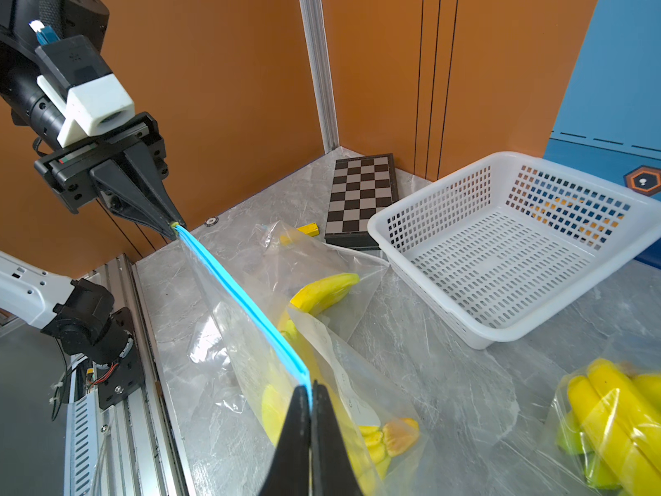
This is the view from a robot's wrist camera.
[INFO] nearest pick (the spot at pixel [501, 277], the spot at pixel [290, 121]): the spot at pixel [501, 277]
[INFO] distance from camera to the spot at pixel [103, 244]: 68.4 cm
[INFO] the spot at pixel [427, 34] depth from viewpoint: 57.8 cm
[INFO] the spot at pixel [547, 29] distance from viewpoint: 44.5 cm
